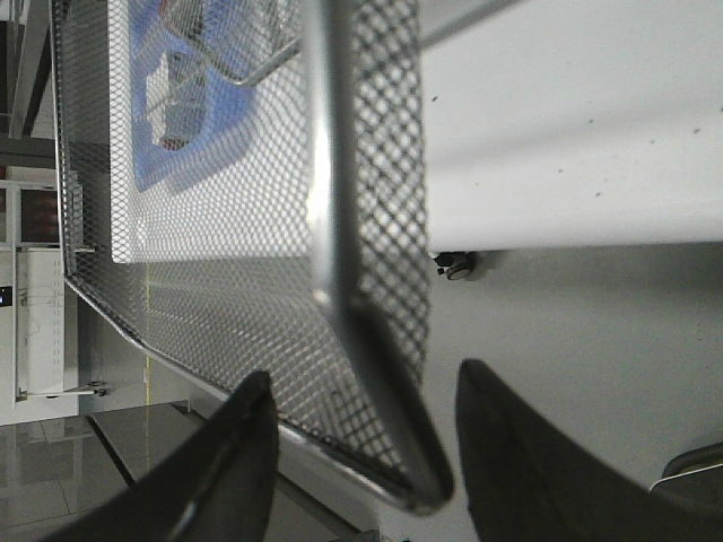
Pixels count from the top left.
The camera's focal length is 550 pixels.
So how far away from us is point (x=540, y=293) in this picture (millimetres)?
Around 1119 mm.
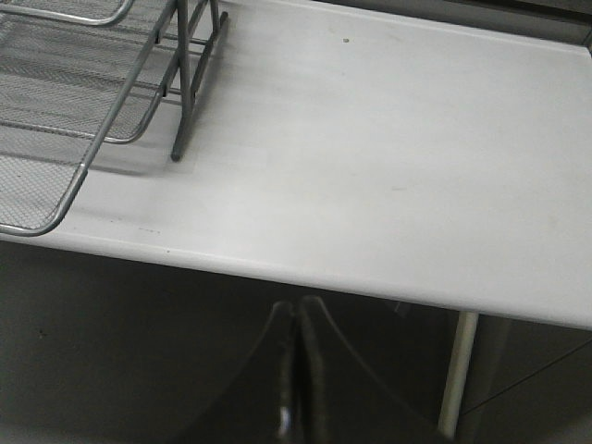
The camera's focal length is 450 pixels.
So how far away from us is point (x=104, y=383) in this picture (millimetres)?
Around 1053 mm.
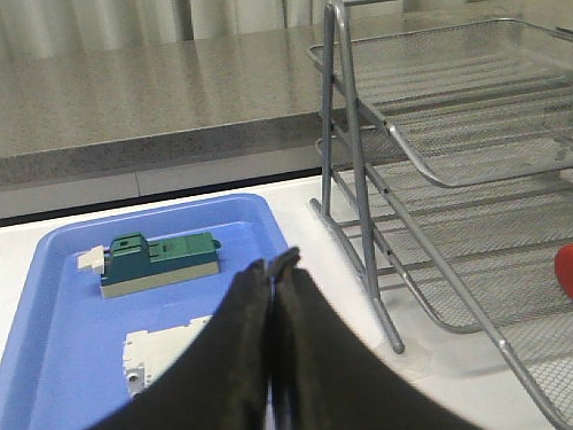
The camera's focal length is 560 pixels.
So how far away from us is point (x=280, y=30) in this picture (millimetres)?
Around 1228 mm.
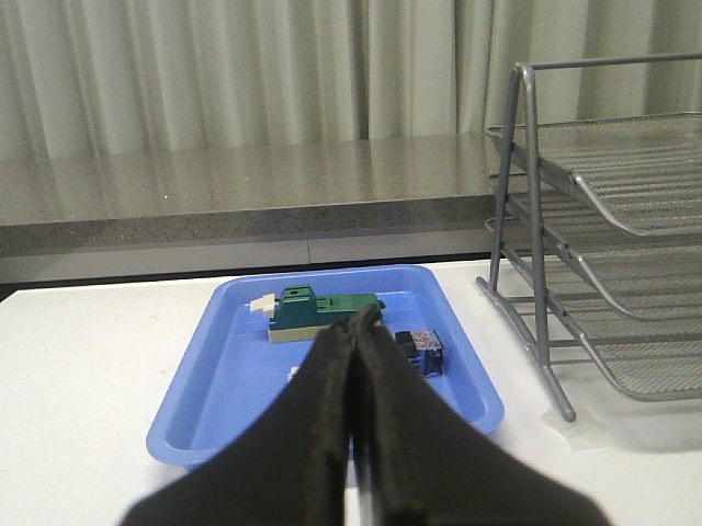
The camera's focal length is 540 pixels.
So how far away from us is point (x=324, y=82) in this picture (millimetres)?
Around 1243 mm.
